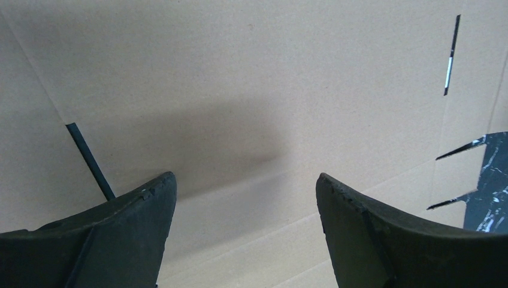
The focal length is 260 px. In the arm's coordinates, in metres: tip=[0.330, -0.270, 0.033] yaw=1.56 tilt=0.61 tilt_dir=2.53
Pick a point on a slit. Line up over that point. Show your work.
Slit: pixel (73, 128)
Where the gripper would land: (236, 166)
Offset right in the image ≈ -0.082 m
Offset up in the image ≈ 0.034 m
Image right, in the arm's axes = (cos(yaw), sin(yaw)) = (cos(1.56), sin(1.56)) = (0.011, 1.000)
Image up, in the arm's axes = (-sin(yaw), cos(yaw)) = (-1.000, 0.011)
Move = offset right × image right + offset up × image up = -0.082 × (0.011, 1.000) + 0.034 × (-1.000, 0.011) = (-0.035, -0.082) m
Target = tip + move = (0.330, -0.270) + (-0.035, -0.082) = (0.295, -0.352) m
Length of the move = √((-0.035)² + (-0.082)²) = 0.089 m
Lined up before the move (within 0.02 m)? 0.089 ≥ 0.02, so no
